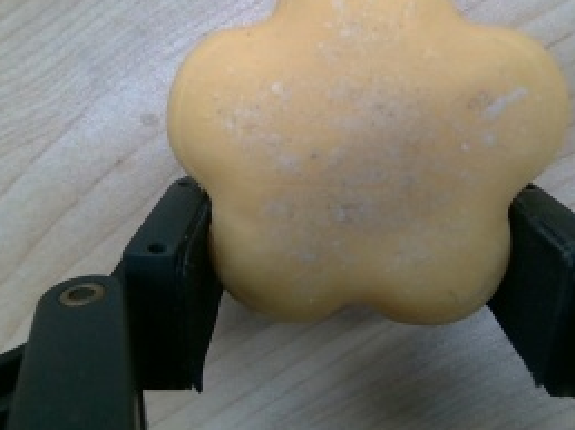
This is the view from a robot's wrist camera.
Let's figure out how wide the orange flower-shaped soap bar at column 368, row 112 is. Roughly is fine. My estimate is 5 cm.
